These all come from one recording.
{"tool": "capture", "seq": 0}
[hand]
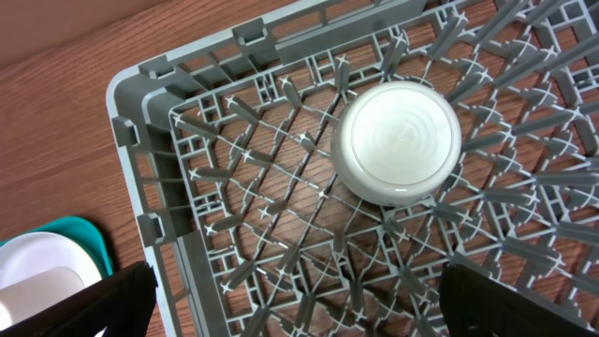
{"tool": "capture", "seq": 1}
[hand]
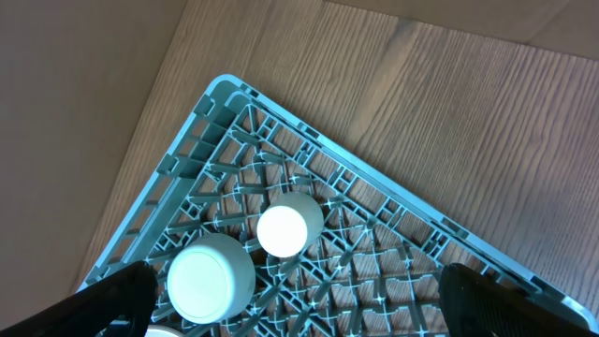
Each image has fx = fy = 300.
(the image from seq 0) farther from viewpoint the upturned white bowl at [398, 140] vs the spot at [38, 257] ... the spot at [38, 257]
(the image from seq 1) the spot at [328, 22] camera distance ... 479 millimetres
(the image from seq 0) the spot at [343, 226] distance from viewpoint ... 340 millimetres
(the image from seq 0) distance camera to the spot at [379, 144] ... 254 millimetres
